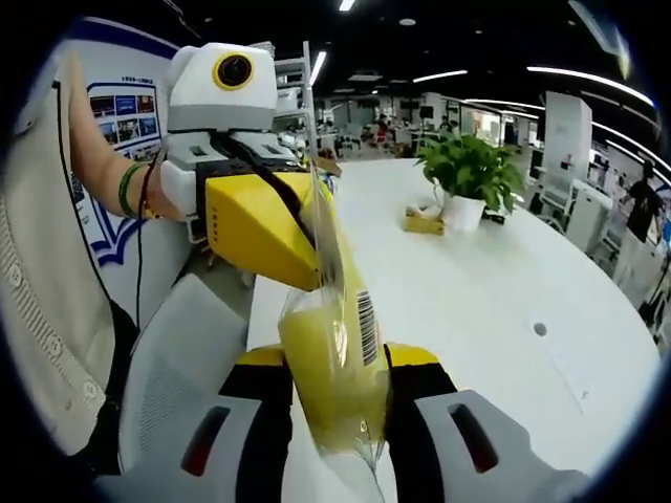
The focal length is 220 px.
distance from camera to the small yellow box seen at (425, 217), in inches?
Answer: Roughly 25.6 inches
Say the depth of the potted plant seen at (467, 168). Measure in inches.
Answer: Roughly 19.8 inches
is the surface at (201, 290) closer than 8 inches to the camera
Answer: No
Quick one: depth of the surface at (346, 391), in inches?
Answer: Roughly 2.6 inches
Is the surface at (235, 93) or is the surface at (472, 409) the farther one from the camera?
Answer: The surface at (235, 93)
Between the surface at (503, 194) and the surface at (261, 240), which is further from where the shot was taken?
Answer: The surface at (503, 194)
